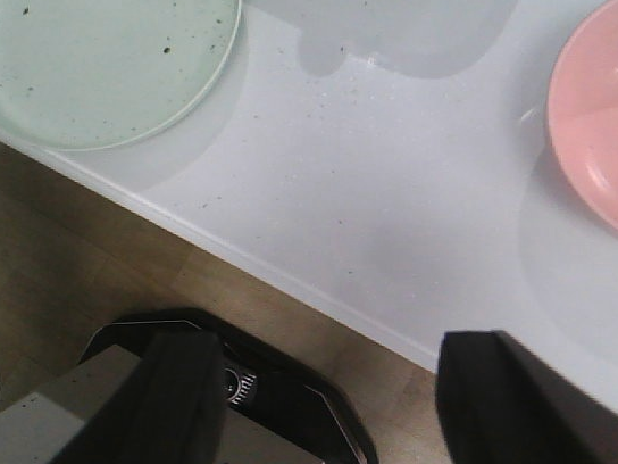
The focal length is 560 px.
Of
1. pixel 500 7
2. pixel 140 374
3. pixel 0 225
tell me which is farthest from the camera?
pixel 0 225

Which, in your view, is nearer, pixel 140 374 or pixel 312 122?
pixel 140 374

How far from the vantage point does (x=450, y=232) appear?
31.2 cm

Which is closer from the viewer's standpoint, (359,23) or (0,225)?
(359,23)

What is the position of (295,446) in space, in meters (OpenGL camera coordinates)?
(-0.020, -0.328, -0.866)

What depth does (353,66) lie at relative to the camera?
33.6 centimetres

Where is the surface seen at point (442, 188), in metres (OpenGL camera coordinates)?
(0.076, 0.025, -0.317)

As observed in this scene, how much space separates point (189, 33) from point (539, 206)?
0.232 m

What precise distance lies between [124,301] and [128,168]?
0.860 meters

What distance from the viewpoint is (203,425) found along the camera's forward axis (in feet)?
0.310

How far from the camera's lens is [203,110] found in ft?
1.122

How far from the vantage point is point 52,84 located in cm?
35.4

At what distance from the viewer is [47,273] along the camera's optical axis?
46.47 inches

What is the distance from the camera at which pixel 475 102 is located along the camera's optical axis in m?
0.324

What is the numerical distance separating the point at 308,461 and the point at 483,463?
814 mm

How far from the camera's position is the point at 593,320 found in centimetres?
29.4

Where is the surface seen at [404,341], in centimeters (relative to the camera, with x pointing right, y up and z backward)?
(5.2, -5.9, -30.4)

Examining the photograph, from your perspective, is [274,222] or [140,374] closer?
[140,374]

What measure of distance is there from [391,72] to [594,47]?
0.109 meters

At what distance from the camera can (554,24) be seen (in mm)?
326

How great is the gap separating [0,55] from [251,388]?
681 millimetres

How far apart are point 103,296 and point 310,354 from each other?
0.441m

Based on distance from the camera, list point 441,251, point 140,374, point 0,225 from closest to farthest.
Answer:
point 140,374 → point 441,251 → point 0,225
